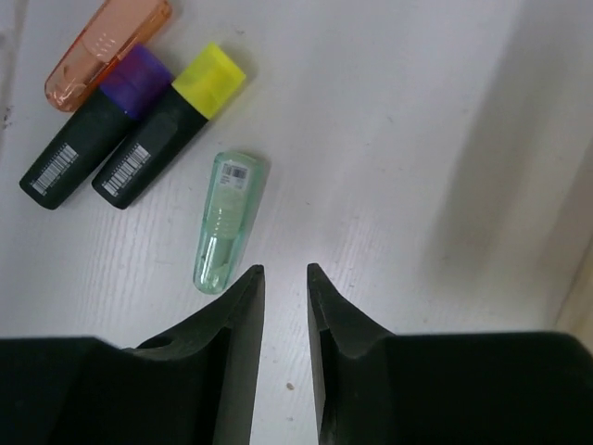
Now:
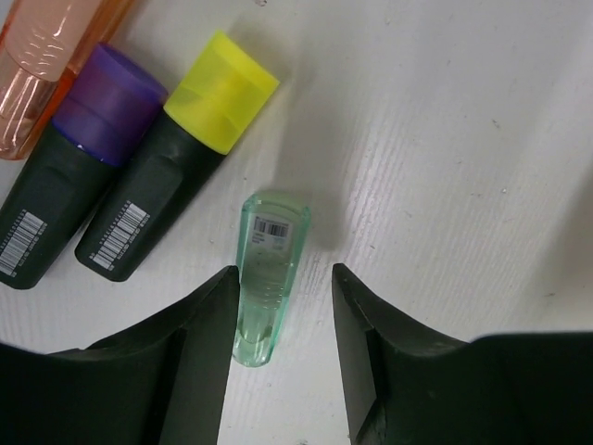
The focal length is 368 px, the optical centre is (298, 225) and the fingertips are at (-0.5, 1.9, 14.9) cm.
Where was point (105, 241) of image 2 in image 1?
[115, 172]
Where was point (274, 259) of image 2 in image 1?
[235, 196]
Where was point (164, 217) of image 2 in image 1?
[160, 158]
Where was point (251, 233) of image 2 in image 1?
[220, 176]
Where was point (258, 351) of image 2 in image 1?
[217, 277]
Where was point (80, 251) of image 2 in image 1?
[96, 181]
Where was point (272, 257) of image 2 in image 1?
[234, 194]
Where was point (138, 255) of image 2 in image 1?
[137, 187]
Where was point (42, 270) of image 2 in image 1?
[65, 194]
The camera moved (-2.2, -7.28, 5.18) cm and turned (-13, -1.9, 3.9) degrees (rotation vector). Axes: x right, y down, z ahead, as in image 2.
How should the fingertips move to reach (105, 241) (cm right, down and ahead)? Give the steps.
In image 1: (115, 172)
Lens distortion: small
With the camera's turn undone = (115, 172) rotated by (13, 1.9, -3.9) degrees = (114, 97)
Shift in y = 97 - 241 = -144 px
Pixels from centre = 97 - 225 = -128 px
Depth = (focal length * move down - pixels from centre * move ahead) / shift = (368 * (-7.28) - (-128) * 5.18) / (-144) = (-2679.04 - (-663.04)) / (-144) = -2016 / (-144) = 14.0 cm
Right of the camera = (x - centre x) * depth / focal length = (105 - 298) * 14.0 / 368 = -7.3 cm
Down from the camera = (y - centre y) * depth / focal length = (241 - 225) * 14.0 / 368 = 0.6 cm
From the fingertips = (right, down, depth) - fingertips = (-7.3, 0.6, 14.0) - (-0.5, 1.9, 14.9) = (-6.8, -1.3, -0.9) cm
Between the fingers? no
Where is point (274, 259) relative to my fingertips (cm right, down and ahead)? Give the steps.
In image 1: (235, 196)
Lens distortion: small
With the camera's turn undone = (235, 196) rotated by (13, 1.9, -3.9) degrees = (240, 114)
Shift in y = 114 - 259 = -145 px
Pixels from centre = 114 - 225 = -111 px
Depth = (focal length * move down - pixels from centre * move ahead) / shift = (368 * (-7.28) - (-111) * 5.18) / (-145) = (-2679.04 - (-574.98)) / (-145) = -2104.06 / (-145) = 14.5 cm
Right of the camera = (x - centre x) * depth / focal length = (274 - 298) * 14.5 / 368 = -0.9 cm
Down from the camera = (y - centre y) * depth / focal length = (259 - 225) * 14.5 / 368 = 1.3 cm
From the fingertips = (right, down, depth) - fingertips = (-0.9, 1.3, 14.5) - (-0.5, 1.9, 14.9) = (-0.4, -0.6, -0.4) cm
Between the fingers? yes
